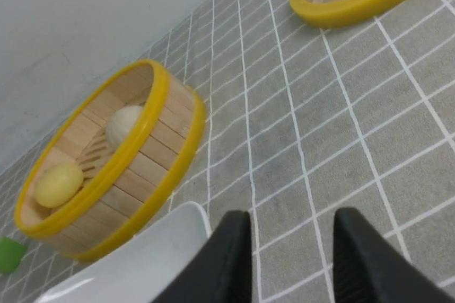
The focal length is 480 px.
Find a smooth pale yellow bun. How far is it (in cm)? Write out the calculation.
Location: (59, 183)
Edges: (39, 203), (77, 165)
Apparent span = sqrt((77 - 39)^2 + (203 - 165)^2) = 54 px
Real span: about 6.4 cm
Distance = focal length * real span / apparent span = 480 * 6.4 / 54 = 56.9 cm
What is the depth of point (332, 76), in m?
0.396
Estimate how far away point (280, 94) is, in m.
0.432
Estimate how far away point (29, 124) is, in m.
0.909
